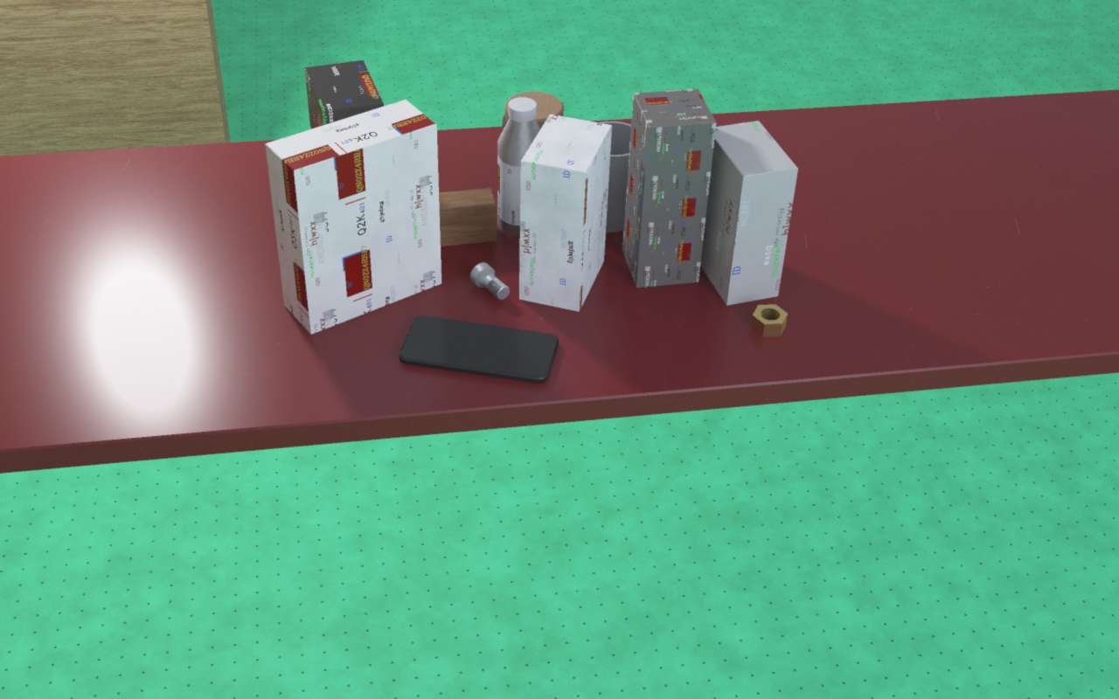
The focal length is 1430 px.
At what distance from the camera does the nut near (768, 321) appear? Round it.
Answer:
~1.5 meters.
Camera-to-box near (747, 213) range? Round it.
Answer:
~1.4 meters.
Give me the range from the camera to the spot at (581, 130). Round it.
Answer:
~1.4 meters.
